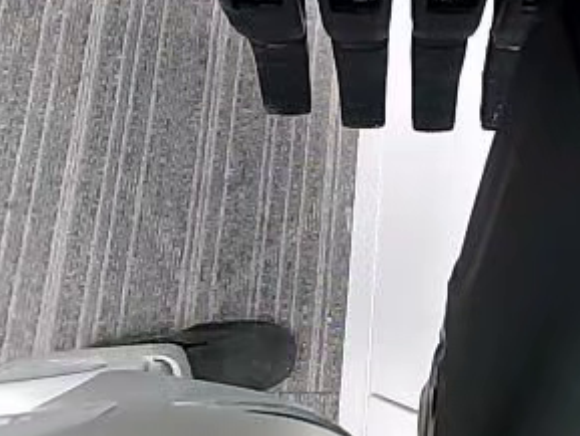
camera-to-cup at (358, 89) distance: Not in view
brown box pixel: Brown box not visible
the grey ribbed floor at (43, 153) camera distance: 62cm
